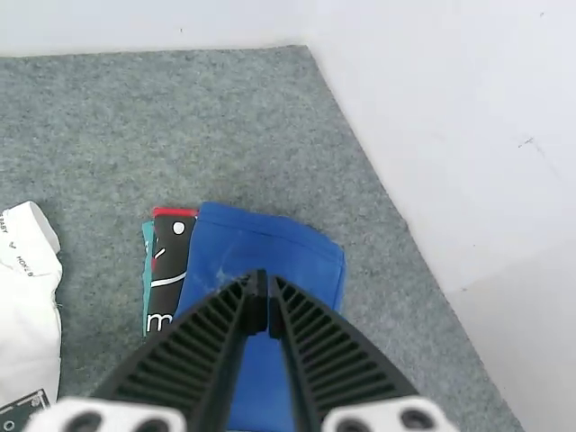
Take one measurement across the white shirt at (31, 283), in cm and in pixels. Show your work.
Physical size: about 15.5 cm
Edge pixels: (31, 202), (31, 392)
Size in pixels = 392 - 202 = 190 px
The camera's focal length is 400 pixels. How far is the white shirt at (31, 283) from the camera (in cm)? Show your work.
Depth = focal length * physical size / size in pixels = 400 * 15.5 / 190 = 32.6 cm
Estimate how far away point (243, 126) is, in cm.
49.5
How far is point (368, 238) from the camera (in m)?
0.490
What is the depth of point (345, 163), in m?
0.530
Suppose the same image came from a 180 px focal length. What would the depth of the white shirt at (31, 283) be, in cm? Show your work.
Depth = focal length * physical size / size in pixels = 180 * 15.5 / 190 = 14.7 cm
